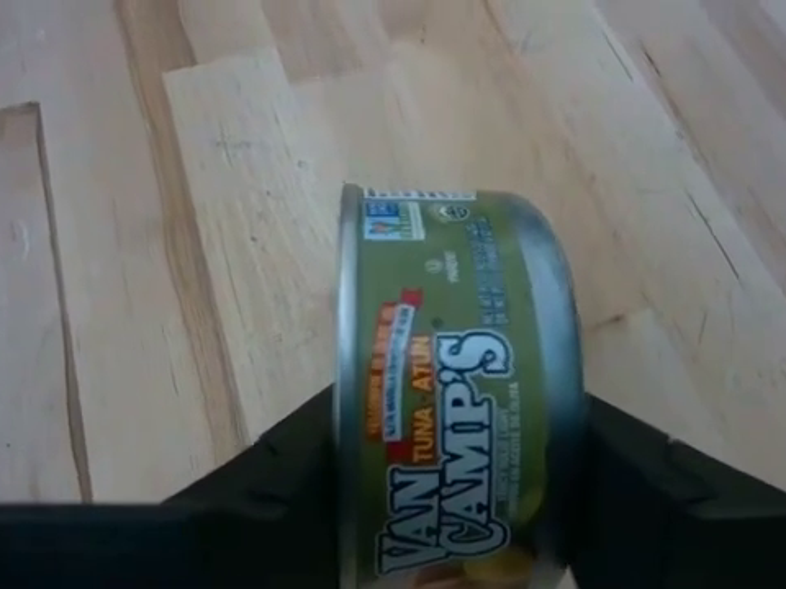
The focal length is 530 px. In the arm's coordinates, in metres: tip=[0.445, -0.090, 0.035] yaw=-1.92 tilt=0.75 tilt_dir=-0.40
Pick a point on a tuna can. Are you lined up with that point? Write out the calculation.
Tuna can: pixel (457, 427)
Going straight down, the gripper lands at: (451, 392)
Error right in the picture ≈ -0.004 m
Error up in the picture ≈ -0.012 m
Picture right, in the arm's axes = (cos(yaw), sin(yaw)) = (cos(-1.92), sin(-1.92)) = (-0.342, -0.940)
Picture up, in the arm's axes = (-sin(yaw), cos(yaw)) = (0.940, -0.342)
Move = error right × picture right + error up × picture up = -0.004 × (-0.342, -0.940) + (-0.012) × (0.940, -0.342) = (-0.010, 0.008) m
New position = tip + move = (0.445, -0.090) + (-0.010, 0.008) = (0.435, -0.082) m
Length of the move = √((-0.010)² + 0.008²) = 0.013 m
Lined up (within 0.02 m)? 0.013 < 0.02, so yes
